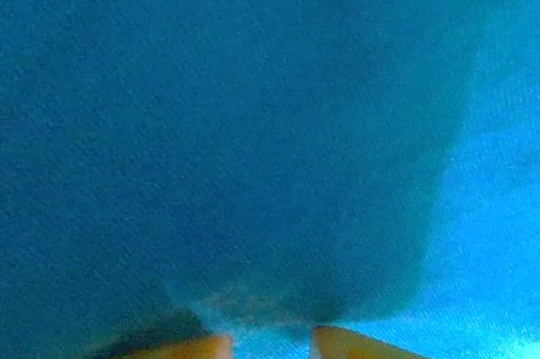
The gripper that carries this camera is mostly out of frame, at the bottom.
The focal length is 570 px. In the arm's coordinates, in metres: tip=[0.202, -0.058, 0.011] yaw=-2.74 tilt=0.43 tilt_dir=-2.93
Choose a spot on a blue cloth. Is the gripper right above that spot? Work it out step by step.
Blue cloth: pixel (155, 70)
Going straight down, the gripper lands at: (262, 351)
Error right in the picture ≈ -0.012 m
Error up in the picture ≈ 0.051 m
Picture right, in the arm's axes = (cos(yaw), sin(yaw)) = (cos(-2.74), sin(-2.74)) = (-0.920, -0.391)
Picture up, in the arm's axes = (-sin(yaw), cos(yaw)) = (0.391, -0.920)
Move = error right × picture right + error up × picture up = -0.012 × (-0.920, -0.391) + 0.051 × (0.391, -0.920) = (0.031, -0.042) m
Target = tip + move = (0.202, -0.058) + (0.031, -0.042) = (0.233, -0.100) m
Length of the move = √(0.031² + (-0.042)²) = 0.052 m
Lined up (within 0.02 m)? 0.052 ≥ 0.02, so no
